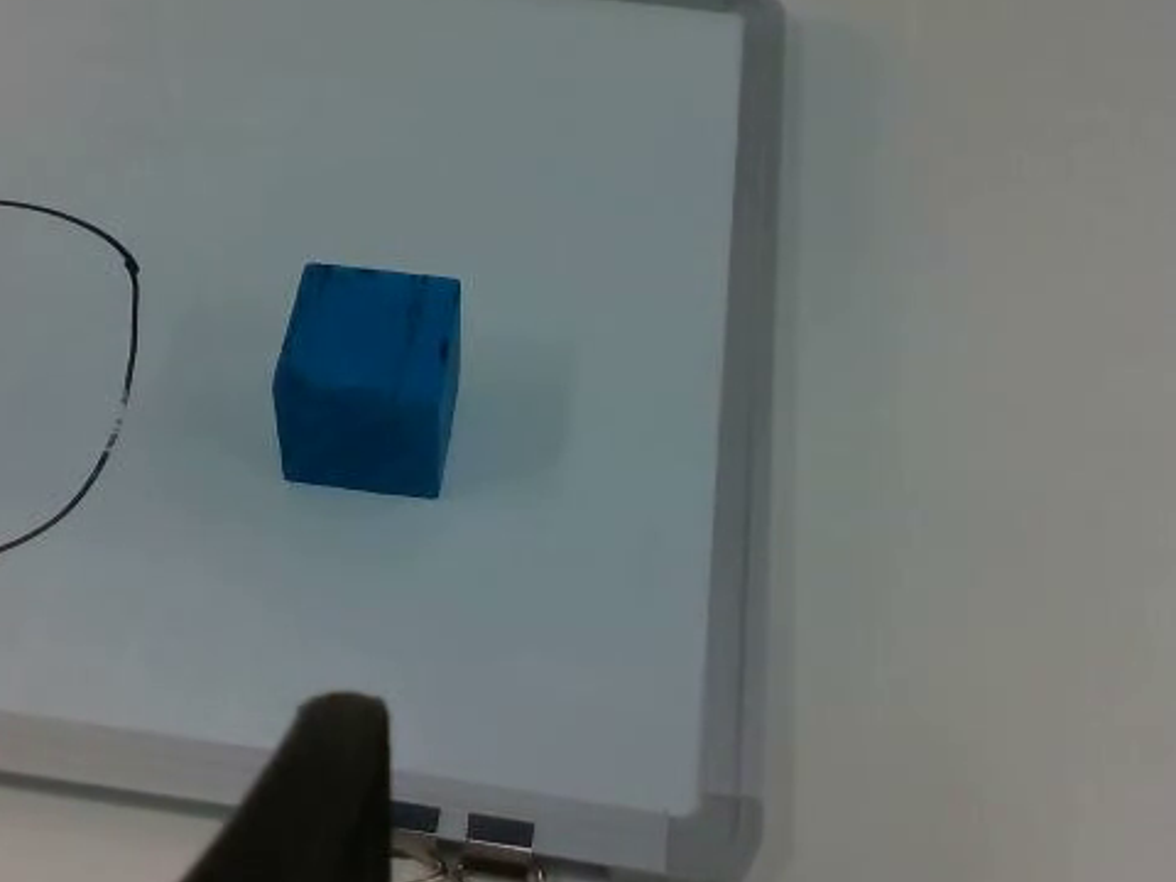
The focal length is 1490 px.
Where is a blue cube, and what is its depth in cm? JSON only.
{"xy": [368, 363], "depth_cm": 43.7}
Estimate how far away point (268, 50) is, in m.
0.615
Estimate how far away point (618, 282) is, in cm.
53.0
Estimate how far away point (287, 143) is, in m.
0.577
